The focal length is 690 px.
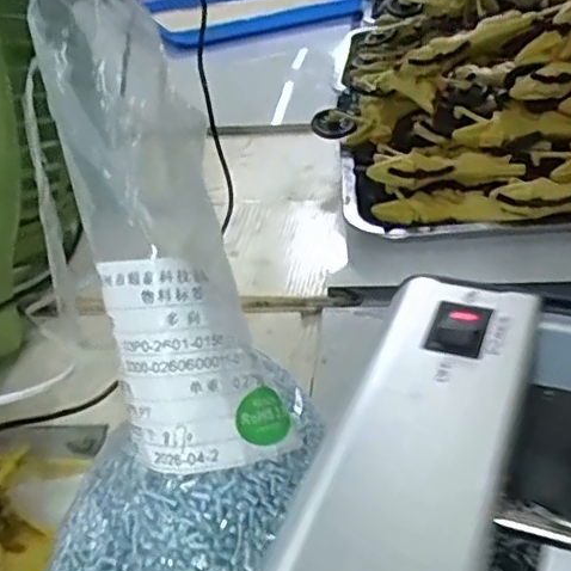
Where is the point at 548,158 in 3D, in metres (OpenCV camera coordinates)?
(0.188, -0.091, 0.480)

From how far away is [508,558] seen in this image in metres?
0.205

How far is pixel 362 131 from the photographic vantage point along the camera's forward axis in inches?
22.30

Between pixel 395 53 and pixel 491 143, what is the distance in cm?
32.7

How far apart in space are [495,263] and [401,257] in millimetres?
61

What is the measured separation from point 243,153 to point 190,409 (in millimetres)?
469

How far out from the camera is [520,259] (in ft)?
1.463

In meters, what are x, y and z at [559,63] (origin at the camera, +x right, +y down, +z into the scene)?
(0.194, -0.157, 0.476)

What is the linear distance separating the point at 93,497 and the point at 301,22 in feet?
2.868

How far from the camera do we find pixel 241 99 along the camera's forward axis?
1059mm

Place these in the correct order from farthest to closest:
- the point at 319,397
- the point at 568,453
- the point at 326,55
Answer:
the point at 326,55
the point at 319,397
the point at 568,453

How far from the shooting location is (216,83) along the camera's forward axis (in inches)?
40.80

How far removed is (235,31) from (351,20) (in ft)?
0.557

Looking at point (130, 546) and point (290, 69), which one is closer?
point (130, 546)

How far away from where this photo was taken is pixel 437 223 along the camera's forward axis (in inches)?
18.33

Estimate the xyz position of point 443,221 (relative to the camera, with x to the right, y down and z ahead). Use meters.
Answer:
(0.110, -0.044, 0.472)

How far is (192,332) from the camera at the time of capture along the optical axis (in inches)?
8.94

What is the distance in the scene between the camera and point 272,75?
3.390 feet

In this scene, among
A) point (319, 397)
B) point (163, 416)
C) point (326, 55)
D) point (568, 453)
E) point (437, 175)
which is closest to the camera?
point (568, 453)

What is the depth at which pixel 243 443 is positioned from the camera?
0.760ft

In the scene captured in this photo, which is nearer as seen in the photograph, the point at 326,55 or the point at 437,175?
the point at 437,175
